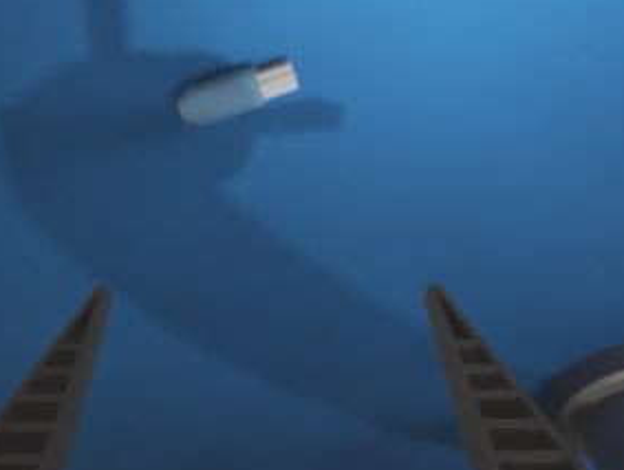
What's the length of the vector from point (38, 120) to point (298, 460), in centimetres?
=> 28.9 cm.
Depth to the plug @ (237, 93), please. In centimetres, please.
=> 23.9 cm.
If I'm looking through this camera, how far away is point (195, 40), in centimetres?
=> 23.8 cm.
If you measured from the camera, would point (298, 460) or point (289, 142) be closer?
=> Point (289, 142).
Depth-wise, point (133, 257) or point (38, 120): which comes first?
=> Point (38, 120).
